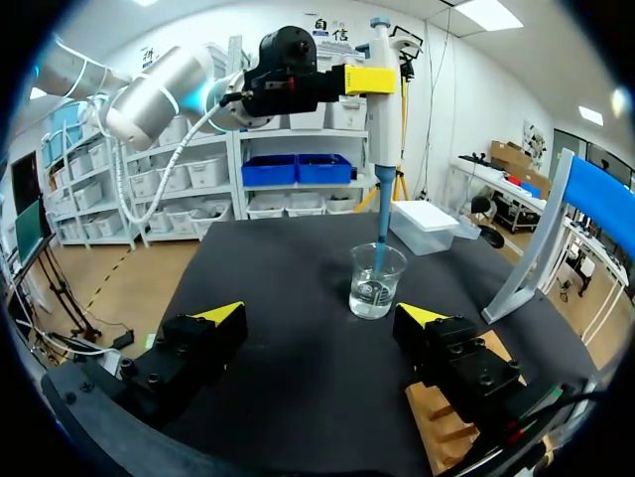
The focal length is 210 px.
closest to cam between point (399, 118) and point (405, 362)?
point (399, 118)
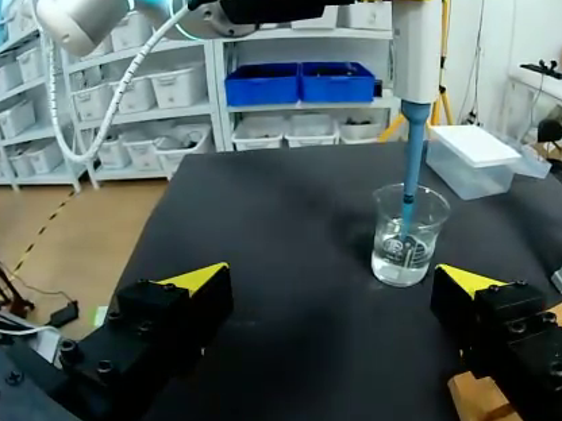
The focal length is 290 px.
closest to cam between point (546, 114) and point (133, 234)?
point (133, 234)
